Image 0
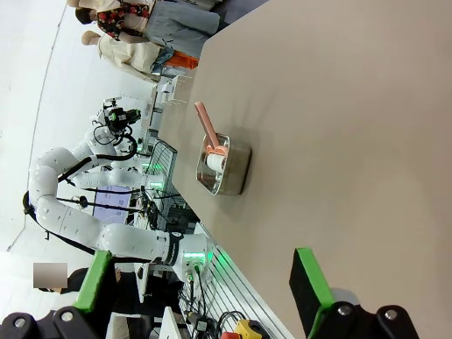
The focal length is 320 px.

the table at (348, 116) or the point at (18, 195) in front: the table at (348, 116)
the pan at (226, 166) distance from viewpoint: 0.622 m
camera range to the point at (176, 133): 2.300 m
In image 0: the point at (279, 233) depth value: 0.506 m
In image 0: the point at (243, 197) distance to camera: 0.653 m
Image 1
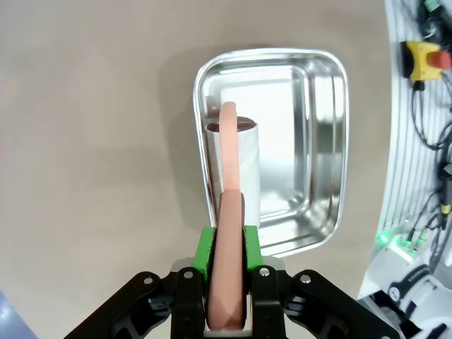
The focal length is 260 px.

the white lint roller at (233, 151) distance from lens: 0.172 m
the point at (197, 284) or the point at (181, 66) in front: the point at (197, 284)
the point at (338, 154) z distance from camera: 0.218 m
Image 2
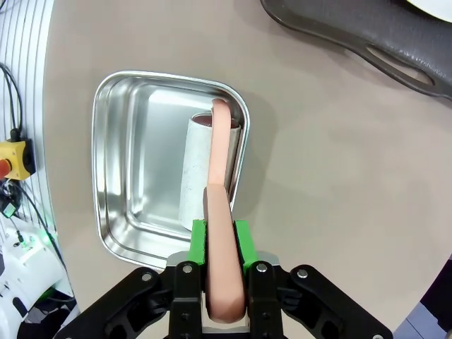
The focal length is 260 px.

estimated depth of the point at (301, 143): 0.238 m
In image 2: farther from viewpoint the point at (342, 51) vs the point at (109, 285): the point at (109, 285)
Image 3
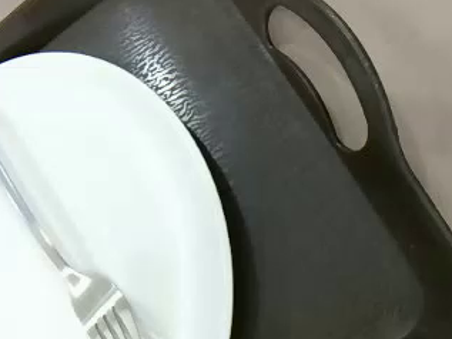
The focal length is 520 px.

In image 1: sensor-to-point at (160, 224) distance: 0.265 m
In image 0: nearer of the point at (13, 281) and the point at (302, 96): the point at (302, 96)
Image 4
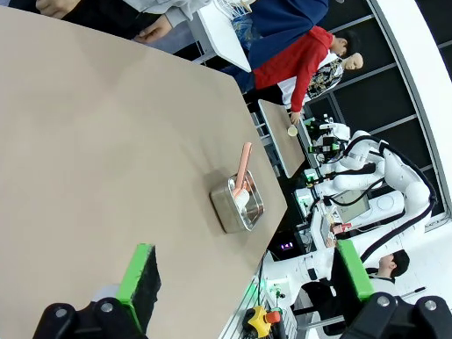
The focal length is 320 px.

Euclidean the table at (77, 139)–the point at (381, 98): 4.600 m
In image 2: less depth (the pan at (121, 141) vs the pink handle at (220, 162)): the pink handle
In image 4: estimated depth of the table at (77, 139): 0.398 m
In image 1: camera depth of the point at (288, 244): 0.245 m
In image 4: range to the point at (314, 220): 2.355 m
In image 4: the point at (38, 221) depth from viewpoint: 0.303 m
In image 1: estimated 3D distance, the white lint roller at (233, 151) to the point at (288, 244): 0.126 m
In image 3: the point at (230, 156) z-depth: 0.257 m
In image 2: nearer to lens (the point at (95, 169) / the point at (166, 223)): the point at (95, 169)
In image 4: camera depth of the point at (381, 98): 4.165 m
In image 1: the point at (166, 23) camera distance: 0.199 m
